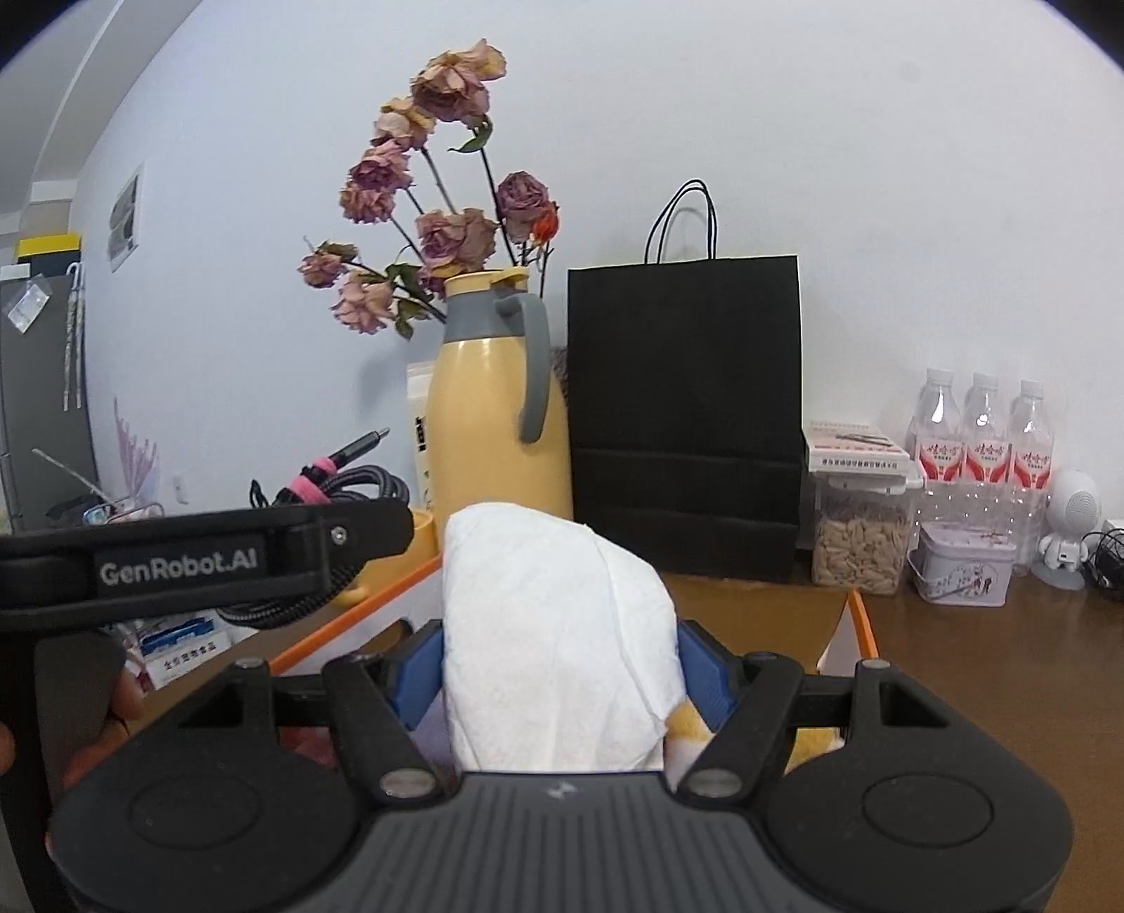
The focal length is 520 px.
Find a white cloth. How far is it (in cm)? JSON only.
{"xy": [563, 676], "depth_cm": 11.2}
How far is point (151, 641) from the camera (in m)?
1.226
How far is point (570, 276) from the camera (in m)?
0.538
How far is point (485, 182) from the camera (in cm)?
64.4
